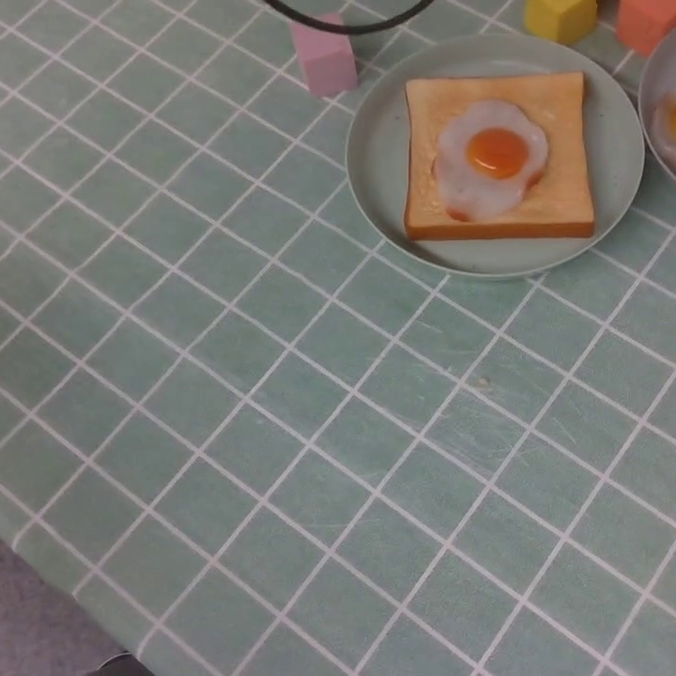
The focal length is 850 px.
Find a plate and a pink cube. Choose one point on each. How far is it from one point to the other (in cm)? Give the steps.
Plate: pixel (484, 54), depth: about 57.9 cm
Pink cube: pixel (322, 48), depth: about 55.2 cm
Difference in the image plane: about 10.7 cm
Depth difference = 57.9 - 55.2 = 2.7 cm
Total distance = sqrt(difference in the image plane^2 + depth difference^2) = sqrt(10.7^2 + 2.7^2) = 11.0 cm
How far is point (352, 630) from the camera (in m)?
0.435
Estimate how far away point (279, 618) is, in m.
0.440
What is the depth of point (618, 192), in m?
0.528
